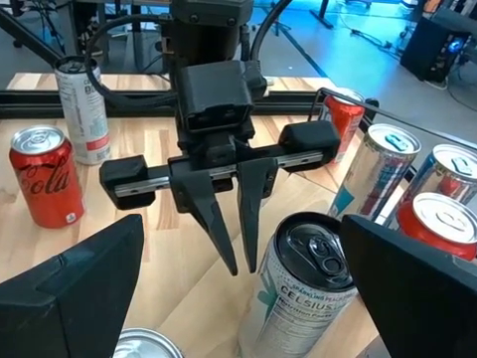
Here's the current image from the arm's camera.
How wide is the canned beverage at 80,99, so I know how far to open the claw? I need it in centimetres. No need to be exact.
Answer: Just about 6 cm.
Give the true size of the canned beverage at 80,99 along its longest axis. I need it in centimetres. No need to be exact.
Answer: I'd guess 16 cm.
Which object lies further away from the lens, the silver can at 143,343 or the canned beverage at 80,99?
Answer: That's the canned beverage.
